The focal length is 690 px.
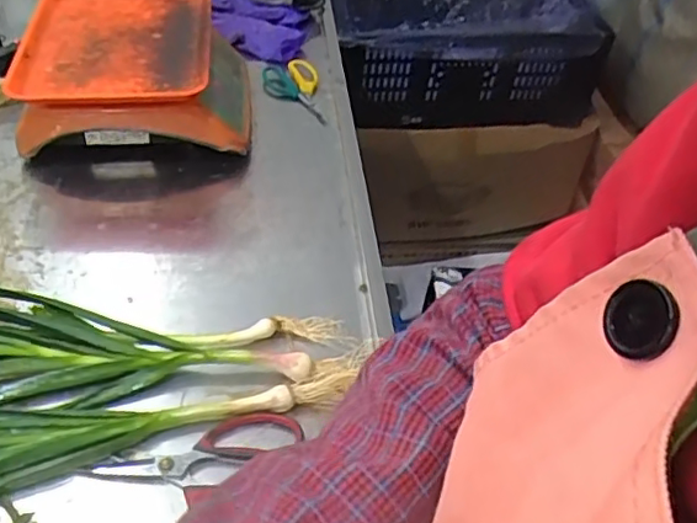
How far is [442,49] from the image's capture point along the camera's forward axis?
143.5cm

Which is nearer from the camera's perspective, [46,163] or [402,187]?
[46,163]

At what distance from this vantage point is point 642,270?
22.2cm

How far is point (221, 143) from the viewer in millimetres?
856

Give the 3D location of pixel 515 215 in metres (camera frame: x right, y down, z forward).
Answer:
(0.427, -0.119, 1.818)

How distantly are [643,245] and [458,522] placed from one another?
0.14 meters

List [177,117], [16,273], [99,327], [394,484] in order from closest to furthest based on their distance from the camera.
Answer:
[394,484] < [99,327] < [16,273] < [177,117]

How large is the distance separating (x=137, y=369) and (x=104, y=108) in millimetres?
339

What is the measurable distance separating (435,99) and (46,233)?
3.121 feet

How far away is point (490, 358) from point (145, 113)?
0.64 m

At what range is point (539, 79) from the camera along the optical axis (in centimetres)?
150.3

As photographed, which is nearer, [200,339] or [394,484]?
[394,484]

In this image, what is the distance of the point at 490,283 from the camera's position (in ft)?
1.24

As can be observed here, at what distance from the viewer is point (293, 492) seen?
29.2 centimetres

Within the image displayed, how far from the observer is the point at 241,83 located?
3.164ft

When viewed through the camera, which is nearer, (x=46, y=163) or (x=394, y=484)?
(x=394, y=484)

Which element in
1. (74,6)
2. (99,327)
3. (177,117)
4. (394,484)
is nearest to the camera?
(394,484)

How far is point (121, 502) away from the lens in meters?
0.56

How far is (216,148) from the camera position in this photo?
0.87 m

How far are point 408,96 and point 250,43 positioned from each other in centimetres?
49.6

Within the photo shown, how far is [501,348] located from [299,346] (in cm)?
42.3

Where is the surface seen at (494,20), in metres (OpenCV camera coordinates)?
(0.350, -0.584, 1.689)

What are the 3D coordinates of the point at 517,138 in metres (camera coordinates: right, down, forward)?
(0.386, -0.284, 1.616)
